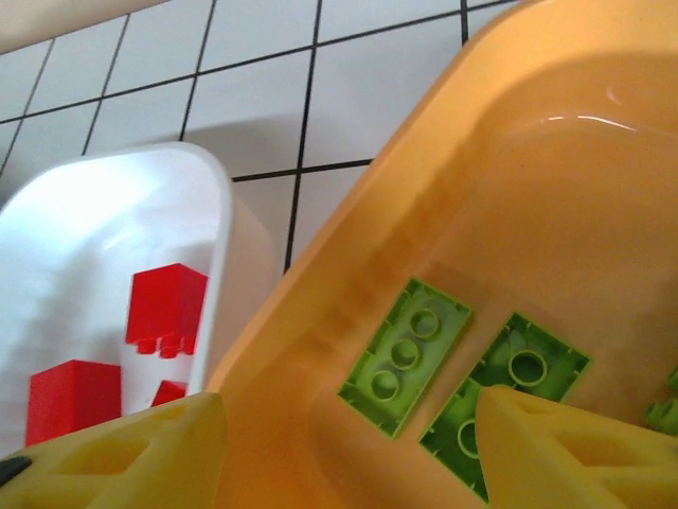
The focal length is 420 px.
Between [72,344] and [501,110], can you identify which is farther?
[72,344]

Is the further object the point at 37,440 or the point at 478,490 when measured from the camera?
the point at 37,440

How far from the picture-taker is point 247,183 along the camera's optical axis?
265mm

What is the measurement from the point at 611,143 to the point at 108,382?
28.6 cm

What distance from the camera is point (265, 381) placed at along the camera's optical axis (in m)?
0.165

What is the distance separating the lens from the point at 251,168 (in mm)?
269

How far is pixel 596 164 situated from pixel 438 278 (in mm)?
89

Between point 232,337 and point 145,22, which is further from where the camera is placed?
point 145,22

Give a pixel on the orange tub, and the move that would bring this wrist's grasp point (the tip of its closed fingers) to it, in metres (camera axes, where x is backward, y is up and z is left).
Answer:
(551,212), offset (-0.098, 0.056, -0.096)

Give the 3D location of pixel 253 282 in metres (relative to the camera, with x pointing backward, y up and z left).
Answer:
(-0.193, -0.011, 0.039)

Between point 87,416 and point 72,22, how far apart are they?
0.400m

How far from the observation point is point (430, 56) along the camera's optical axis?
0.822 ft

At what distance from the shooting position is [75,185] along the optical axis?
9.39 inches

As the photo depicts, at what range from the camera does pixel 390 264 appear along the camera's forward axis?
0.643 ft

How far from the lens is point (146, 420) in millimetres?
76

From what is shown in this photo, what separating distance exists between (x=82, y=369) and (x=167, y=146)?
0.127 metres

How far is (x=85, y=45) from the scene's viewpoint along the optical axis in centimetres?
39.7

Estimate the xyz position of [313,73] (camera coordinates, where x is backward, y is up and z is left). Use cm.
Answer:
(-28.0, 12.4, 1.7)
